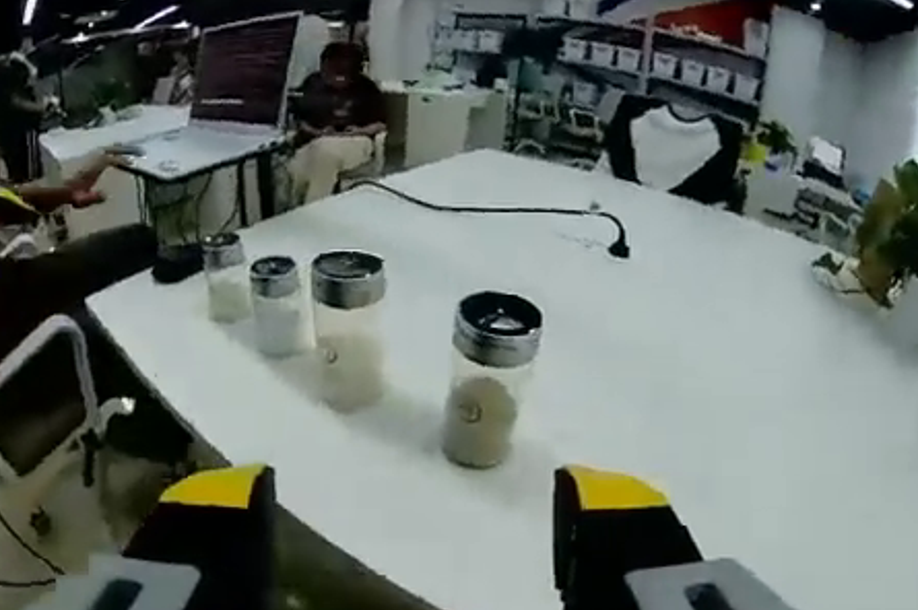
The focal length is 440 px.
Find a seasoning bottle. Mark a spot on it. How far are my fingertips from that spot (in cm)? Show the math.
Where the fingertips would meet: at (448, 454), depth: about 12.8 cm
Seasoning bottle: at (498, 324), depth: about 25.0 cm
Ahead = object depth - fingertip depth = 25.0 - 12.8 = 12.2 cm
Right of the fingertips: about 3.9 cm
Down from the fingertips: about -2.8 cm
Distance = sqrt(ahead^2 + right^2 + down^2) = sqrt(12.2^2 + 3.9^2 + (-2.8)^2) = 13.1 cm
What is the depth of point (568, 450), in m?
0.307
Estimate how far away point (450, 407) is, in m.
0.286
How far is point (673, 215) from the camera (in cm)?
86.7
